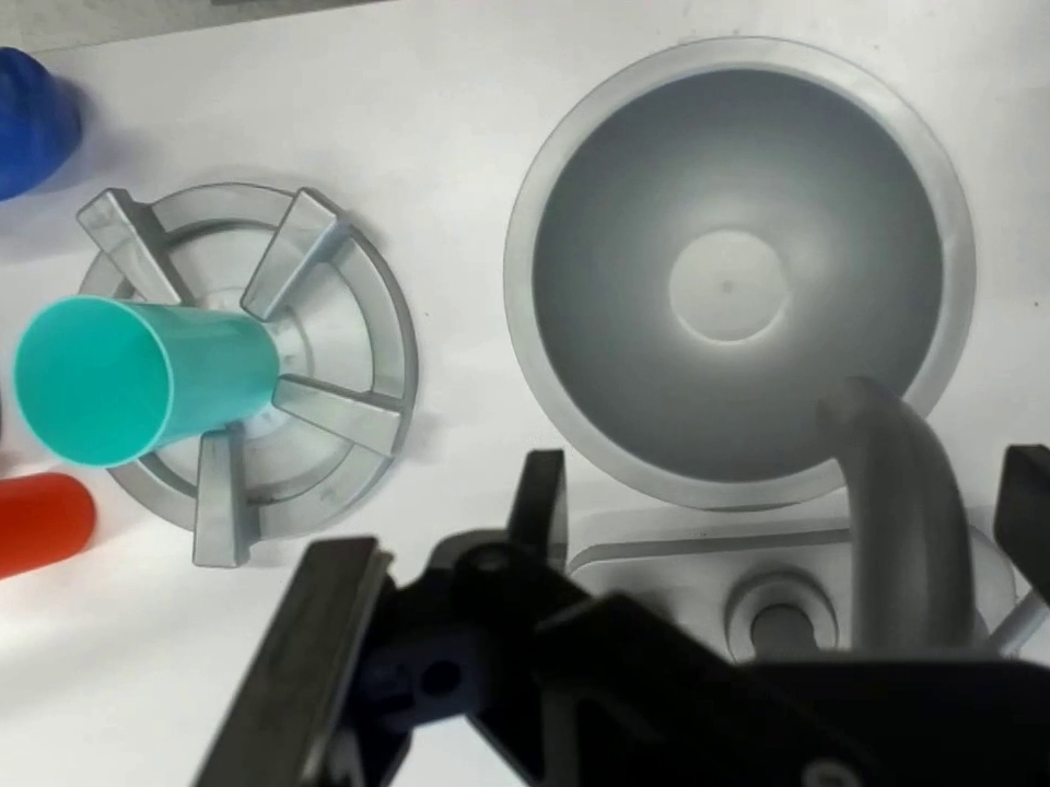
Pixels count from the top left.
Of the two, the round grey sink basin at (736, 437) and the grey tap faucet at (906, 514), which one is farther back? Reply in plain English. Comparing the round grey sink basin at (736, 437) with the grey tap faucet at (906, 514), the object at greater depth is the round grey sink basin.
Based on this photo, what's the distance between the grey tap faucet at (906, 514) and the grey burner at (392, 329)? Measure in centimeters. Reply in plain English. The distance from the grey tap faucet at (906, 514) to the grey burner at (392, 329) is 21 centimeters.
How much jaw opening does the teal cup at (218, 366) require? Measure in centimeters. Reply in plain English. The true width of the teal cup at (218, 366) is 5 centimeters.
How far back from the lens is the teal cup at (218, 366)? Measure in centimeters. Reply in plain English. The teal cup at (218, 366) has a depth from the camera of 25 centimeters.
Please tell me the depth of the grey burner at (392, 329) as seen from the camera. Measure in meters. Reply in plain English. The estimated depth of the grey burner at (392, 329) from the camera is 0.28 meters.
